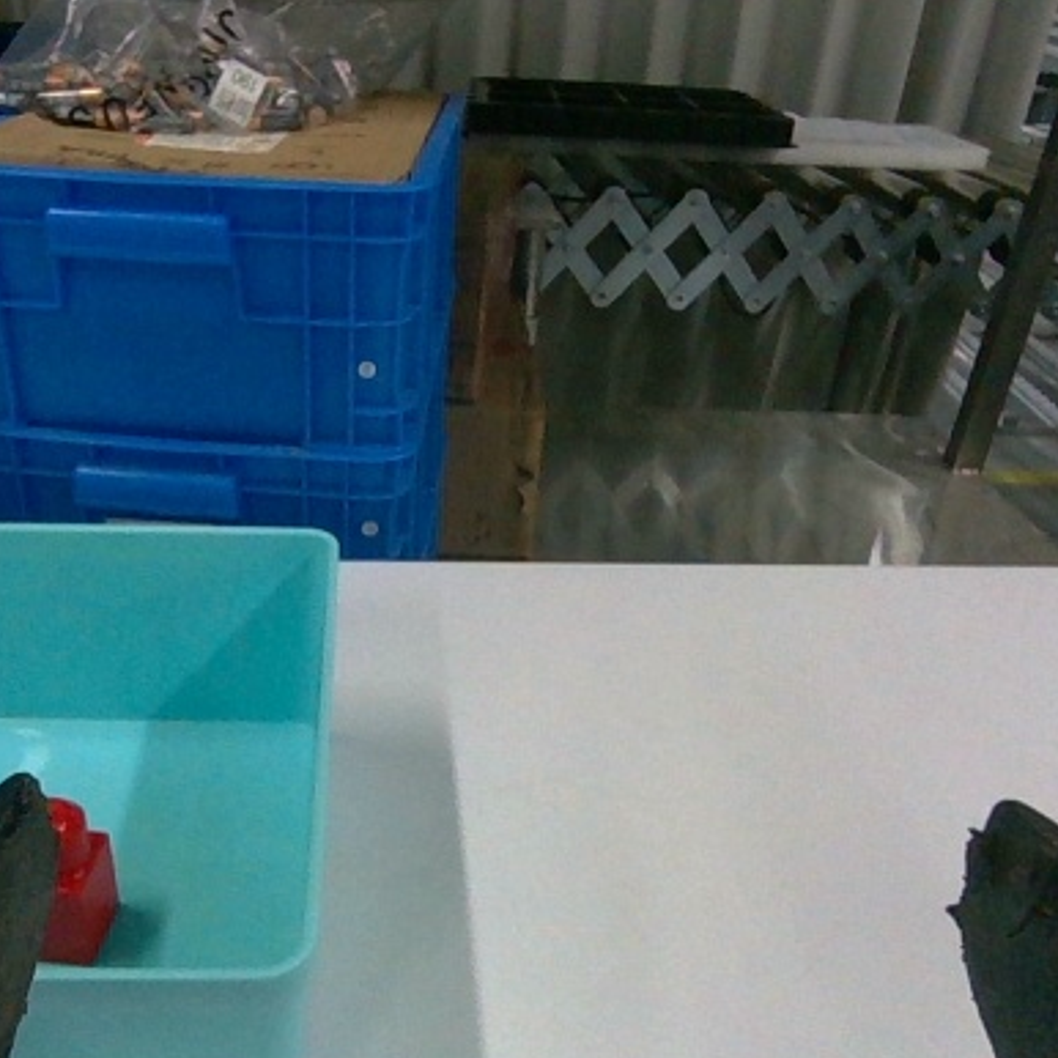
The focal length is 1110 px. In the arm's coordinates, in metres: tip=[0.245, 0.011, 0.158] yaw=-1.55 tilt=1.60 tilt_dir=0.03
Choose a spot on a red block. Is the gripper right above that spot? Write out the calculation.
Red block: at (83, 883)
Going straight down, the gripper lands: below the image
Gap right in the image ≈ -0.116 m
Gap up in the image ≈ 0.203 m
Image right, in the arm's axes = (cos(yaw), sin(yaw)) = (cos(-1.55), sin(-1.55)) = (0.021, -1.000)
Image up, in the arm's axes = (-sin(yaw), cos(yaw)) = (1.000, 0.021)
Move = gap right × image right + gap up × image up = -0.116 × (0.021, -1.000) + 0.203 × (1.000, 0.021) = (0.201, 0.120) m
Target = tip + move = (0.245, 0.011) + (0.201, 0.120) = (0.446, 0.131) m
Distance to move = √(0.201² + 0.120²) = 0.234 m
Lined up (within 0.02 m)? 0.234 ≥ 0.02, so no
